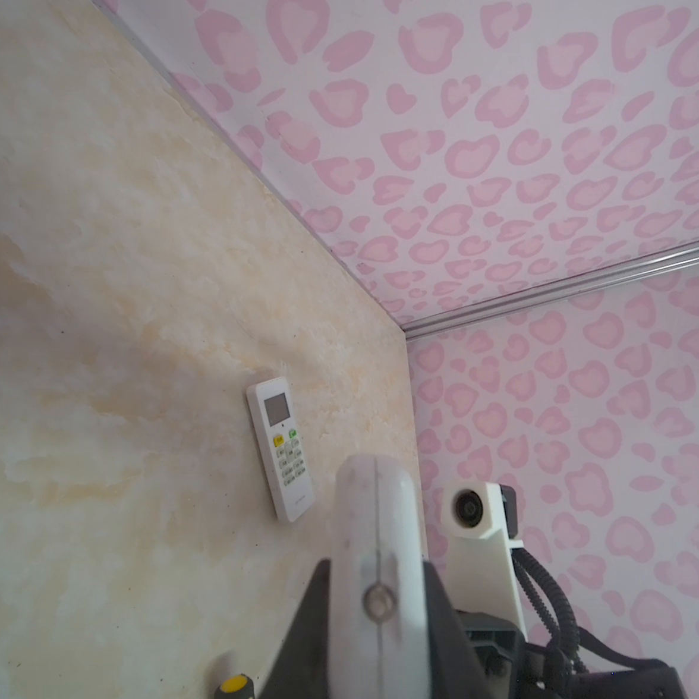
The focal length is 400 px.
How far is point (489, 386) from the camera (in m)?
0.881
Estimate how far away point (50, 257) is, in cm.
25.0
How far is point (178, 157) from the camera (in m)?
0.372
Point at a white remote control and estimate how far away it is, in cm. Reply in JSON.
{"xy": [271, 405], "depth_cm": 39.8}
